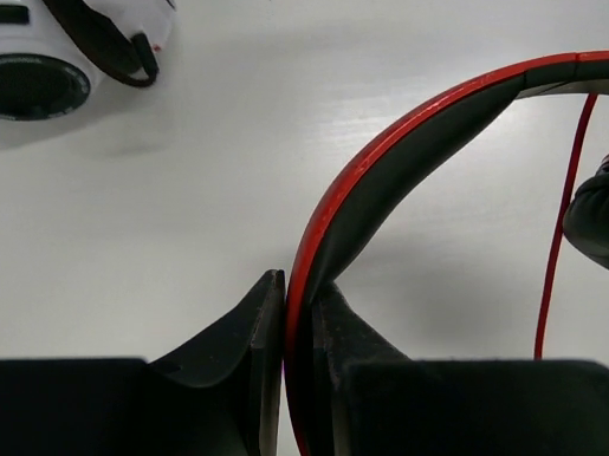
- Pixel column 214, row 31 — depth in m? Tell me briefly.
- The range from the camera to pixel column 214, row 31 is 0.319 meters.
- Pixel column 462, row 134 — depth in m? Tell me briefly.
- The range from the camera to pixel column 462, row 134 is 0.118 meters.
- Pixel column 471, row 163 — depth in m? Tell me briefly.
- The range from the camera to pixel column 471, row 163 is 0.317 meters.
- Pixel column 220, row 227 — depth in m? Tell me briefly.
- The range from the camera to pixel column 220, row 227 is 0.316 meters.
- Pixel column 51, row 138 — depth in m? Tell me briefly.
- The range from the camera to pixel column 51, row 138 is 0.317 meters.
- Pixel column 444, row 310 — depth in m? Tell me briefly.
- The range from the camera to pixel column 444, row 310 is 0.314 meters.
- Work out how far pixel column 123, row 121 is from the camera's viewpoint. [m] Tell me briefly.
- The estimated depth of pixel column 123, row 121 from the camera is 0.317 meters.
